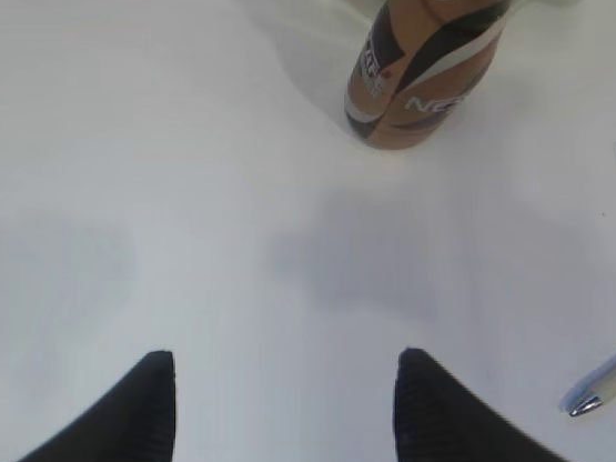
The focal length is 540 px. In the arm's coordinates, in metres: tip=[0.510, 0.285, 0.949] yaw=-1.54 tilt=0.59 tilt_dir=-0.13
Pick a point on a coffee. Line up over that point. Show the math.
Coffee: pixel (421, 74)
Spot straight below the gripper: (244, 374)
Error right in the picture: about 0.071 m
Error up in the picture: about 0.132 m
Picture right, in the arm's axes = (cos(yaw), sin(yaw)) = (cos(-1.54), sin(-1.54)) = (0.031, -1.000)
Picture up, in the arm's axes = (-sin(yaw), cos(yaw)) = (1.000, 0.031)
Move = error right * picture right + error up * picture up = 0.071 * (0.031, -1.000) + 0.132 * (1.000, 0.031) = (0.134, -0.067) m
New position = tip + move = (0.510, 0.285) + (0.134, -0.067) = (0.644, 0.218) m
Distance to move = sqrt(0.134^2 + (-0.067)^2) = 0.150 m
Lined up before the move (within 0.02 m)? 0.150 >= 0.02, so no
